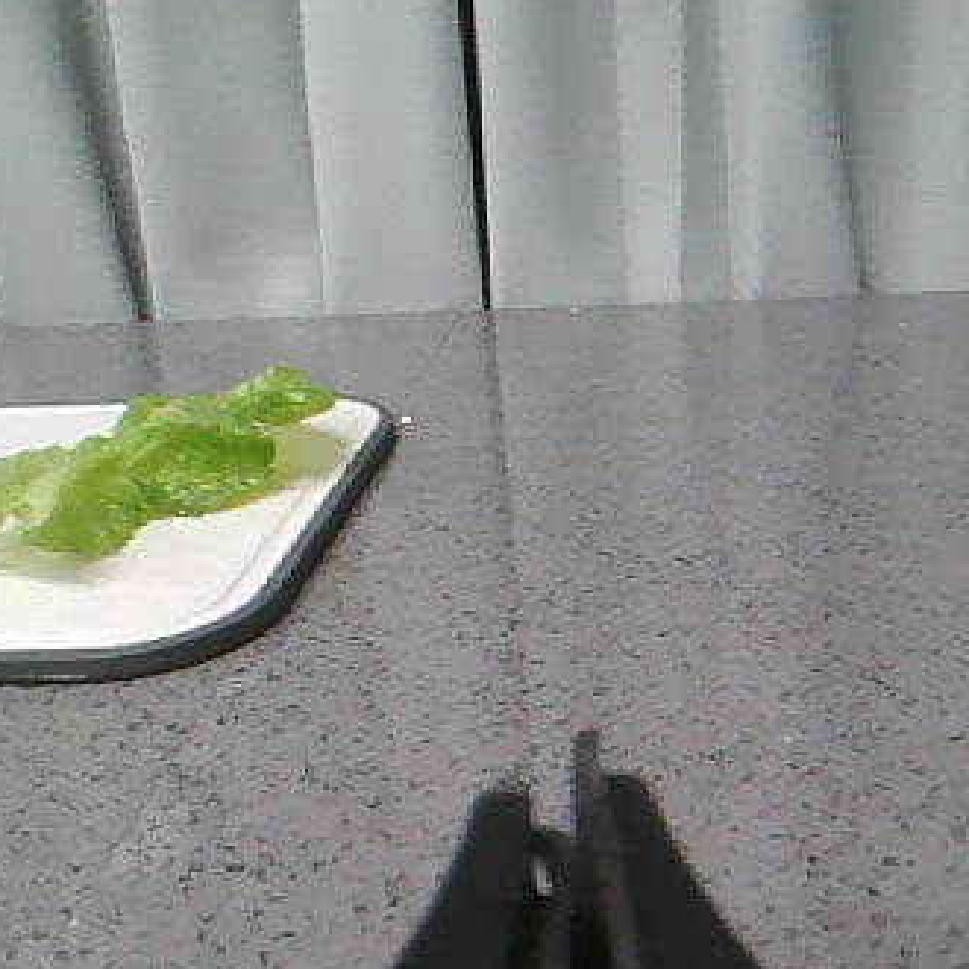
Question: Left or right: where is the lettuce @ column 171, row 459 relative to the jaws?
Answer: Left

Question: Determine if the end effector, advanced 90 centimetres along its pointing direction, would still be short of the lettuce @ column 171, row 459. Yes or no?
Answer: No

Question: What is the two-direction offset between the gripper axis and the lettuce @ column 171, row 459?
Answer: Left 13.4 centimetres, down 9.4 centimetres

